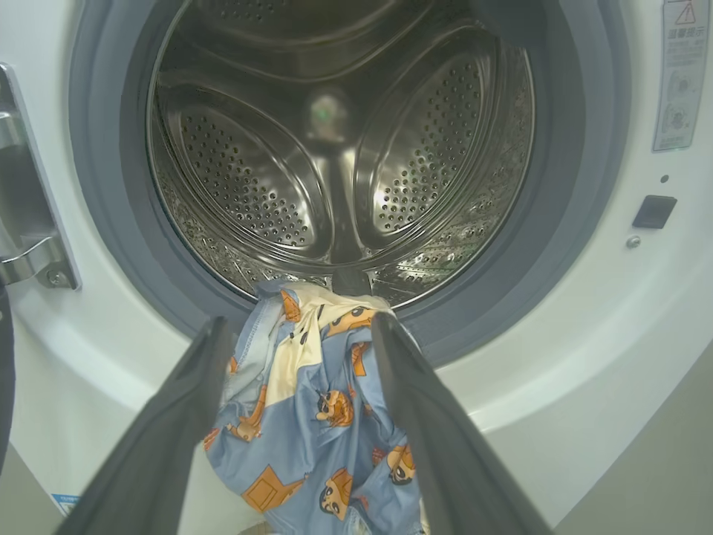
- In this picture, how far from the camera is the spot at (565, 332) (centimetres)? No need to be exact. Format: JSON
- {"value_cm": 30}
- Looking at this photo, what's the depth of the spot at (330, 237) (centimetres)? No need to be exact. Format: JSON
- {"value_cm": 61}
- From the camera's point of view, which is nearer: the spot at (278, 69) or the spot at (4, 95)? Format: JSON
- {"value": "spot at (4, 95)"}
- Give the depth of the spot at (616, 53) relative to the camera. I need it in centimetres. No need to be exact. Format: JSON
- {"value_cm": 21}
